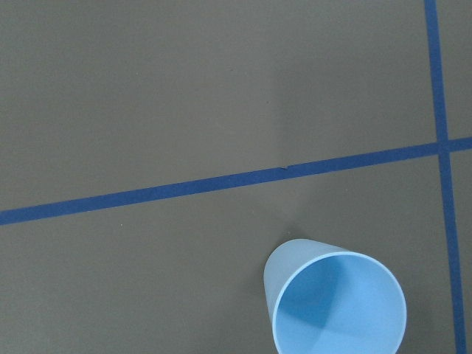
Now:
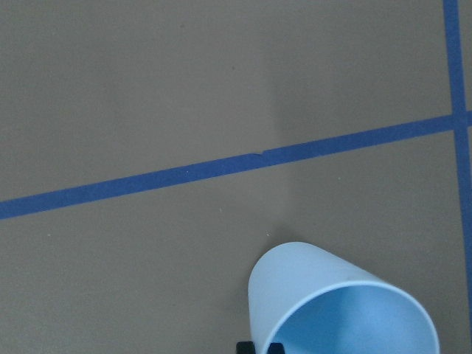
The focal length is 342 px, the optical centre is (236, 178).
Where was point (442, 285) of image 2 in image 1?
[429, 280]
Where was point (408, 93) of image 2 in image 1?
[401, 124]
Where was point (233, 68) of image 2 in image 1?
[267, 102]
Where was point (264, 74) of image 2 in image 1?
[290, 107]
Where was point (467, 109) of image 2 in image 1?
[449, 138]
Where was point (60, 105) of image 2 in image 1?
[136, 125]
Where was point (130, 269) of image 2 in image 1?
[180, 255]
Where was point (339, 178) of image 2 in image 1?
[346, 189]
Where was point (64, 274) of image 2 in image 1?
[129, 257]
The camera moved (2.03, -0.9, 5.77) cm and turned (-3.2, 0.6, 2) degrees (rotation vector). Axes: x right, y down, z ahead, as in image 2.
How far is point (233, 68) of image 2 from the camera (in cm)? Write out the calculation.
In image 1: (267, 102)
Lens distortion: small
With the camera's turn undone = (267, 102) rotated by (3.2, -0.6, -2) degrees = (261, 81)
Shift in x = 261 - 233 = 28 px
Pixels from centre = 261 - 236 = 25 px
Depth = (focal length * move right - pixels from centre * move ahead) / shift = (342 * 2.03 - 25 * 5.77) / 28 = (694.26 - 144.25) / 28 = 550.01 / 28 = 19.6 cm
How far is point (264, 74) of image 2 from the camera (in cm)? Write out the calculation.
In image 1: (290, 107)
Lens distortion: small
With the camera's turn undone = (290, 107) rotated by (3.2, -0.6, -2) degrees = (284, 85)
Shift in x = 284 - 264 = 20 px
Pixels from centre = 284 - 236 = 48 px
Depth = (focal length * move right - pixels from centre * move ahead) / shift = (342 * 2.03 - 48 * 5.77) / 20 = (694.26 - 276.96) / 20 = 417.3 / 20 = 20.9 cm
